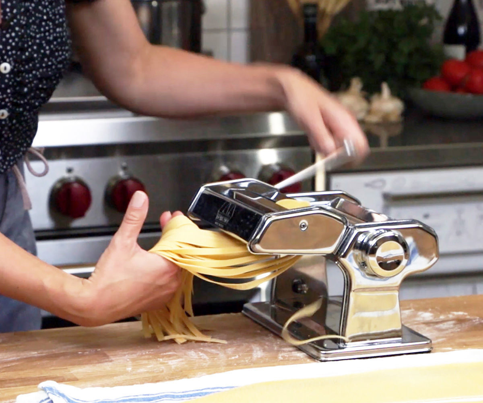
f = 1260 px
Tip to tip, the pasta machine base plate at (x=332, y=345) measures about 0.2 metres.
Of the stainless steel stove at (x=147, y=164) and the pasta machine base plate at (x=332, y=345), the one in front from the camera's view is the pasta machine base plate.
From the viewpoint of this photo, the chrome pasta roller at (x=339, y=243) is 1.3 metres away.
